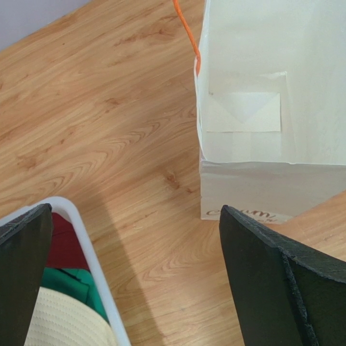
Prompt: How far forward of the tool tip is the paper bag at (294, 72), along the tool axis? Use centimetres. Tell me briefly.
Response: Approx. 28.7 centimetres.

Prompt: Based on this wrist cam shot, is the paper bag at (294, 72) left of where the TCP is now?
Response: nope

